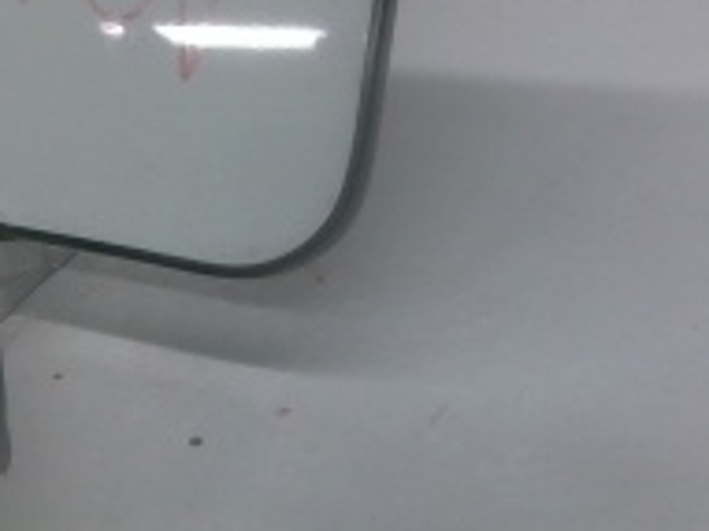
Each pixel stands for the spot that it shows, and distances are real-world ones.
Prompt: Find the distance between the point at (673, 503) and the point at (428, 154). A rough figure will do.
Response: The straight-line distance between the point at (673, 503) and the point at (428, 154) is 14 centimetres.

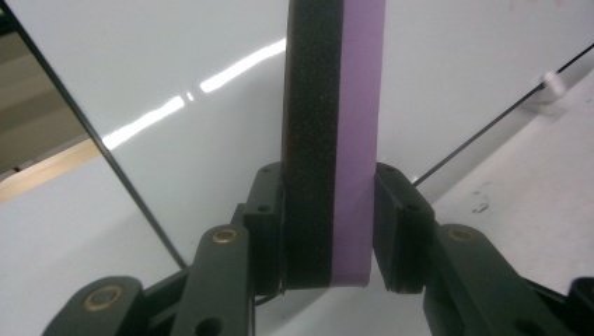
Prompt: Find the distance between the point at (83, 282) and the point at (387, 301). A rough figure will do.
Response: The straight-line distance between the point at (83, 282) and the point at (387, 301) is 22 centimetres.

